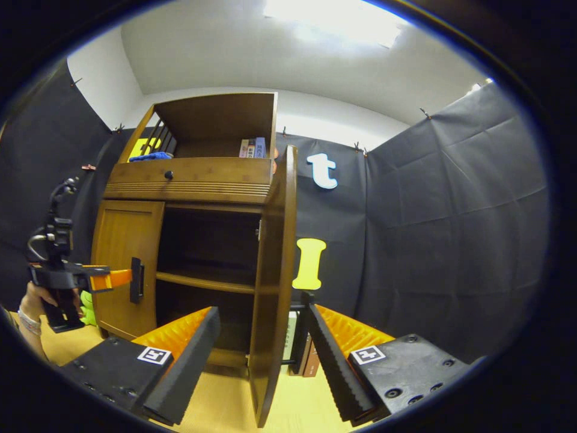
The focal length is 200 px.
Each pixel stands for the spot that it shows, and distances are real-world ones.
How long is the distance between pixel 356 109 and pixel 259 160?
2.375 meters

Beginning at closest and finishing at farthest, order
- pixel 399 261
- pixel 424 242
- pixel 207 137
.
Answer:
pixel 424 242 → pixel 399 261 → pixel 207 137

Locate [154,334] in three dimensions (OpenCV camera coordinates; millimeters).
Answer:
(-76, 80, 73)

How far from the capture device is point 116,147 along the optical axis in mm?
907

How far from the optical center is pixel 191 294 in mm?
699

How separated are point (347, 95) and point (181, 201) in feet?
8.521

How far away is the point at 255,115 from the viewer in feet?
2.613

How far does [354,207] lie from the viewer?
1141 mm

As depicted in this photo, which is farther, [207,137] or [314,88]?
[314,88]

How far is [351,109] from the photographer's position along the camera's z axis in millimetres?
2076

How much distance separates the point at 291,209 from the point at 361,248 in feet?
3.420

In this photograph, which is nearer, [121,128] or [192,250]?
[192,250]

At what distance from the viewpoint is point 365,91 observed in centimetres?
185.8

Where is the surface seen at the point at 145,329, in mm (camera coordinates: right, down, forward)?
(-402, 380, 350)

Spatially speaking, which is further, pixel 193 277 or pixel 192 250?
pixel 192 250

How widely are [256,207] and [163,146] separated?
1.027 m

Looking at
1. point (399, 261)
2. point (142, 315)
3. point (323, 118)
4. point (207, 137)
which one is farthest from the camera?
point (323, 118)

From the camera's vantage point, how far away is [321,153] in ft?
4.046

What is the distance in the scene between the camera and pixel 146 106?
1.524 metres

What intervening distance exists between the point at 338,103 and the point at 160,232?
8.561 feet

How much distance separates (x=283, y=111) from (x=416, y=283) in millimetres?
2118

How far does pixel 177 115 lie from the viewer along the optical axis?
755 mm

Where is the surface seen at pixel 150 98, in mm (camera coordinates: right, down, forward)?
(-1731, -1824, 1578)
